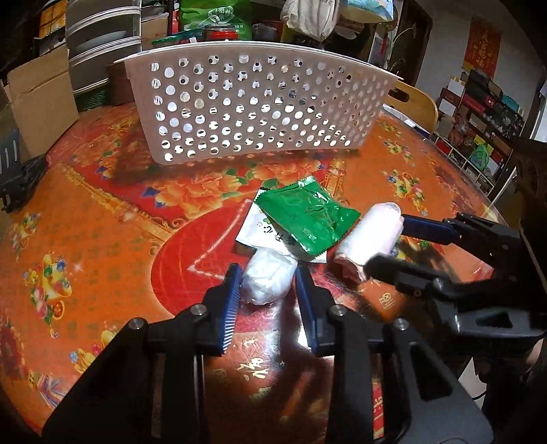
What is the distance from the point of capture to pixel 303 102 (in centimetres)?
17.9

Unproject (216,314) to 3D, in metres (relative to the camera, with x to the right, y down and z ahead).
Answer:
(-0.021, 0.041, 0.079)

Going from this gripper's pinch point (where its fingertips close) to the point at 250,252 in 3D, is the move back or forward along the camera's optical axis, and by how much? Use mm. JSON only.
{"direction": "forward", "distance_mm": 24}

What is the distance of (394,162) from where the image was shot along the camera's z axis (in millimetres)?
278

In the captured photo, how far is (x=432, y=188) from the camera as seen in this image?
0.817 feet

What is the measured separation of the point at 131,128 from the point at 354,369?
386 mm

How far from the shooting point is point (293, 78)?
6.09 inches

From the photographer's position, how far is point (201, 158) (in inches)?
7.93

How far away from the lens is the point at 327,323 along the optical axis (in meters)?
0.074

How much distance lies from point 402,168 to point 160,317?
0.345 m

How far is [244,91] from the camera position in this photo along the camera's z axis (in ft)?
0.506

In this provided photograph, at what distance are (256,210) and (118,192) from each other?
147mm

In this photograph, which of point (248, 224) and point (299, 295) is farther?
point (248, 224)

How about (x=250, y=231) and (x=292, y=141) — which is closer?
(x=250, y=231)

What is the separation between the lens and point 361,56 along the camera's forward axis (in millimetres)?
1578

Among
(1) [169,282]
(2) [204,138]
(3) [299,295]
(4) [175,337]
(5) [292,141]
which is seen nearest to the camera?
(4) [175,337]

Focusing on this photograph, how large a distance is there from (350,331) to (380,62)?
2647mm

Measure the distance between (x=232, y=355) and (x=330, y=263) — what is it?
9.6 cm

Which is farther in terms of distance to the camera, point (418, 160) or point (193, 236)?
point (418, 160)

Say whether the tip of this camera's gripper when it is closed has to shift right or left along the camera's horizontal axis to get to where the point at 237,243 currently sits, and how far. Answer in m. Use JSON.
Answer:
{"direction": "left", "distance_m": 0.022}

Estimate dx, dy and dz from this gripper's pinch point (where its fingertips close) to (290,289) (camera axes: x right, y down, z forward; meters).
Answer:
(0.015, 0.015, 0.006)

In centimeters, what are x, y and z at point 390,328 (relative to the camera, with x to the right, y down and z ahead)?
(4.9, 4.5, 6.5)

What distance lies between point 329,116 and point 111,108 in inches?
19.05

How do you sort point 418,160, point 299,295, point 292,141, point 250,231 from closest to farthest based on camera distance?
point 299,295, point 250,231, point 292,141, point 418,160

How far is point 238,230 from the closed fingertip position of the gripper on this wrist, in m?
0.048

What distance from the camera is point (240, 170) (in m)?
0.217

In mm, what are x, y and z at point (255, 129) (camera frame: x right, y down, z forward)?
(-11, -83, 191)
